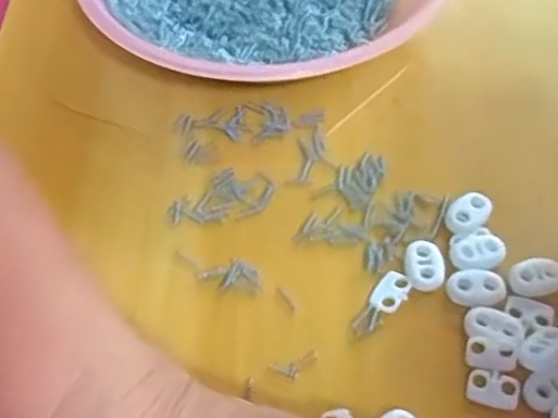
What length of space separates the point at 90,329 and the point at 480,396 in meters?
0.14

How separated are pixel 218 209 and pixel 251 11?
4.28 inches

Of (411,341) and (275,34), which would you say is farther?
(275,34)

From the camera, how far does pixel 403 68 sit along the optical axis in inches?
15.30

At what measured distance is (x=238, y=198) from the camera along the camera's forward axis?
0.33 meters

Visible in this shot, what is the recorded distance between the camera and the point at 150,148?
0.35 m

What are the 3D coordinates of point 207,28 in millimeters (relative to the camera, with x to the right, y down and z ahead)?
(-35, -88, 371)

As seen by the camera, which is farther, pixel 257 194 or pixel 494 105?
pixel 494 105

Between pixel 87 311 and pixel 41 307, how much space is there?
14mm

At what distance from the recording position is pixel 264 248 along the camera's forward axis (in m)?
0.32

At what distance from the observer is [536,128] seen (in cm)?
36.8

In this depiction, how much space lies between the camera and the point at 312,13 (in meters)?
0.38

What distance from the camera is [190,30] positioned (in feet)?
1.21

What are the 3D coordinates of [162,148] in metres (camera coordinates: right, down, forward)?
(-0.054, -0.028, 0.351)

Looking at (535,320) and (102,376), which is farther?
(535,320)

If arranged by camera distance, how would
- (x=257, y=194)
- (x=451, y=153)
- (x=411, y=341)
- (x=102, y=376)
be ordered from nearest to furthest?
(x=102, y=376) < (x=411, y=341) < (x=257, y=194) < (x=451, y=153)

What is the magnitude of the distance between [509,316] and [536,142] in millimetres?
105

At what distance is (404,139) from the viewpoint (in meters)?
0.38

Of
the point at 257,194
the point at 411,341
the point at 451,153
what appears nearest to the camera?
the point at 411,341

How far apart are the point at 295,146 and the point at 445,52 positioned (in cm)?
10.2

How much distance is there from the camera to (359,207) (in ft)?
1.08

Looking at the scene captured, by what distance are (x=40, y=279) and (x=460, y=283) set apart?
158 millimetres

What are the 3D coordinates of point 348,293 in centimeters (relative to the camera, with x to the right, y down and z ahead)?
(2.8, 3.4, 30.5)
